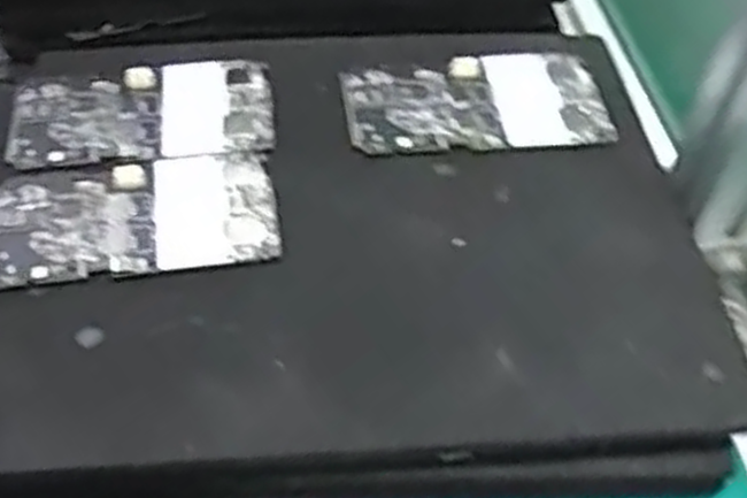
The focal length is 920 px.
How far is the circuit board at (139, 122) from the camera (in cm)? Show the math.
Opposite edges: (9, 125), (273, 103)
Physical size ≈ 13.7 cm
Size in the image = √((273 − 9)² + (125 − 103)²) = 265 px
Depth = focal length × physical size / size in the image = 920 × 13.7 / 265 = 47.6 cm
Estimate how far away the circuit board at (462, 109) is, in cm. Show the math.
Opposite edges: (344, 110), (602, 97)
Physical size ≈ 13.5 cm
Size in the image = √((602 − 344)² + (110 − 97)²) = 258 px
Depth = focal length × physical size / size in the image = 920 × 13.5 / 258 = 48.1 cm
